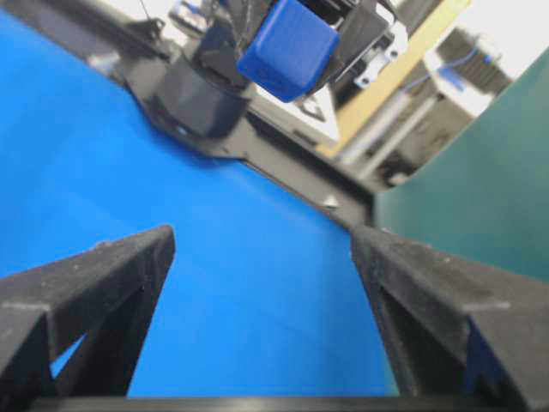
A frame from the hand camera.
> Under 25 cm from the camera, the point at (202, 274)?
nope
> What distance is the point at (422, 46) from the camera at in centimeters? Round it. Digits only.
243
> Camera-wise, the point at (188, 325) or the point at (75, 72), which is closer?
point at (188, 325)
